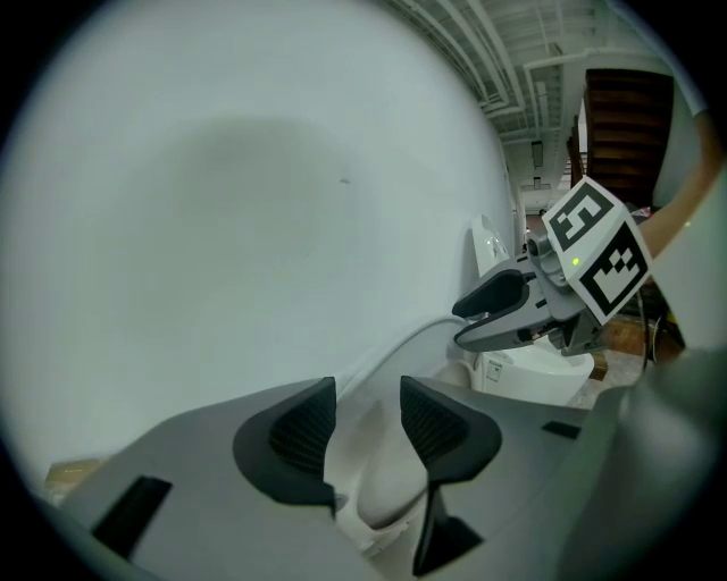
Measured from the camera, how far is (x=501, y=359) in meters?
0.58

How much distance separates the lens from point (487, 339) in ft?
0.44

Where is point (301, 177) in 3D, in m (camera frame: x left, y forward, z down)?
(0.118, 0.270, -0.209)

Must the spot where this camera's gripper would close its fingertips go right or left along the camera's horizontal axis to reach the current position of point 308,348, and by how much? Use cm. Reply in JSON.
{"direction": "left", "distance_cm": 11.7}

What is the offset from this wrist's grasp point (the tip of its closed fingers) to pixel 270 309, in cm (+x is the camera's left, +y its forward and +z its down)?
(16.6, 15.3, -2.3)

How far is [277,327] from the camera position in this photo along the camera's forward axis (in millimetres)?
271

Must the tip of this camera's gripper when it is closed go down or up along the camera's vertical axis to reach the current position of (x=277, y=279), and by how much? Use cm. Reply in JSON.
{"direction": "up", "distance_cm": 7.2}

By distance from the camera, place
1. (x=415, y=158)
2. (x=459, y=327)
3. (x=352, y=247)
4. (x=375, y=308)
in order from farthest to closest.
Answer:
(x=415, y=158) → (x=375, y=308) → (x=352, y=247) → (x=459, y=327)

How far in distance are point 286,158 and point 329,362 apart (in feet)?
1.33

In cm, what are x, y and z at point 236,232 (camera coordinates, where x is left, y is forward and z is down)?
(19.8, 22.0, -9.1)

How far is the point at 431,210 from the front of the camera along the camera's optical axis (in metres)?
0.53

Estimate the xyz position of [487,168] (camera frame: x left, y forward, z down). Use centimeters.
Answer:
(-100.9, 106.0, -101.9)

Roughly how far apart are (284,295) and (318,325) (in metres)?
0.09

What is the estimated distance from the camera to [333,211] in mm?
317

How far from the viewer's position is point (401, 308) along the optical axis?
0.47m

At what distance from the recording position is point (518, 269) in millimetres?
148

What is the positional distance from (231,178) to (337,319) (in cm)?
31.7

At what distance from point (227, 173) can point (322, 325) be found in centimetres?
31.3

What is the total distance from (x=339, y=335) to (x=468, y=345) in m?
0.25

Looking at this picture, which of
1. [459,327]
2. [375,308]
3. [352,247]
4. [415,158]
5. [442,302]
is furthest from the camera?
[442,302]

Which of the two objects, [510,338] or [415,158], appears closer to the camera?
[510,338]

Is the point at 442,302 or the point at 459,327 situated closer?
the point at 459,327

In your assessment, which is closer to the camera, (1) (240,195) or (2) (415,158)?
(1) (240,195)

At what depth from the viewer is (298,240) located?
282mm

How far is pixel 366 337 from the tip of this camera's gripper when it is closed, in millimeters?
289

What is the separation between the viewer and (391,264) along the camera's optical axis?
42.8 centimetres

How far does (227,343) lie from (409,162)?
635 mm
